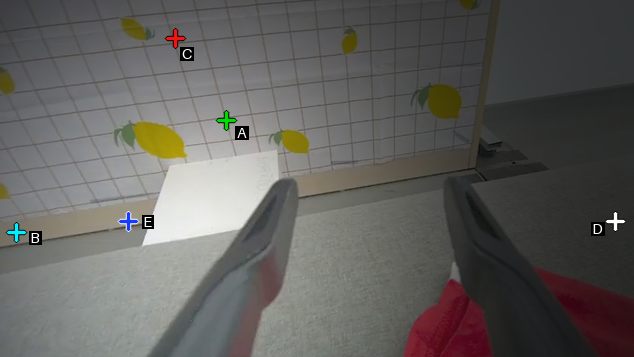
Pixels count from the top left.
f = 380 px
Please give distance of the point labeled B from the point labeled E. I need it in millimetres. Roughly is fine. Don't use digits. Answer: Two hundred eleven millimetres
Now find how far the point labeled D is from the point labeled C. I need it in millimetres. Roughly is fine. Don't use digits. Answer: Six hundred thirty-three millimetres
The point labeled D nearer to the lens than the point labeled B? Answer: Yes
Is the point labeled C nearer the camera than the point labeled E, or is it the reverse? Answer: The point labeled C
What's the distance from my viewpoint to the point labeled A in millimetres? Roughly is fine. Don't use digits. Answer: Seven hundred twenty-one millimetres
